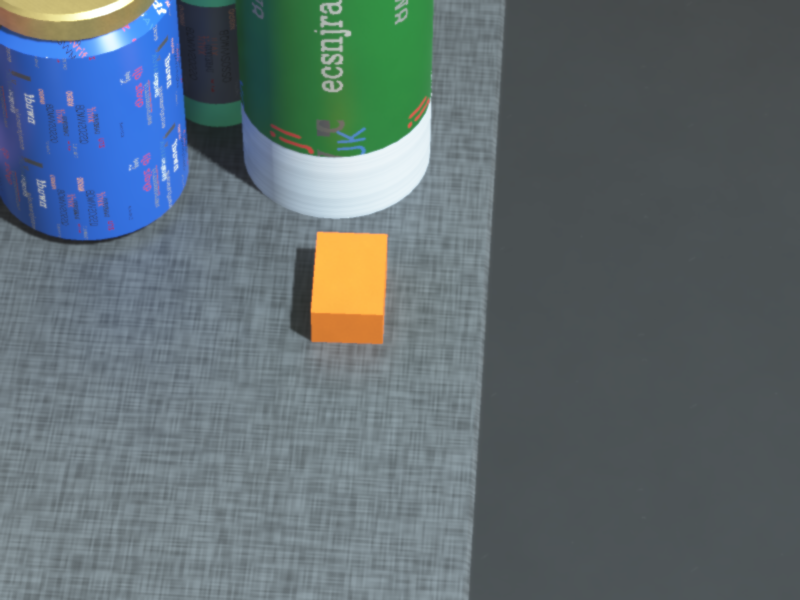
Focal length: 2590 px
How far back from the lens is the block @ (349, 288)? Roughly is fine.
114 cm
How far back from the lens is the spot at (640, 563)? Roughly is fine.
189 cm
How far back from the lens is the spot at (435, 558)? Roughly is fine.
107 cm
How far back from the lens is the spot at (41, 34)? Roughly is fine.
109 cm
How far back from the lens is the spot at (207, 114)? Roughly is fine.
123 cm
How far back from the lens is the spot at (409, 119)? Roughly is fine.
117 cm
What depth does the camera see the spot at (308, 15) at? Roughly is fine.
110 cm
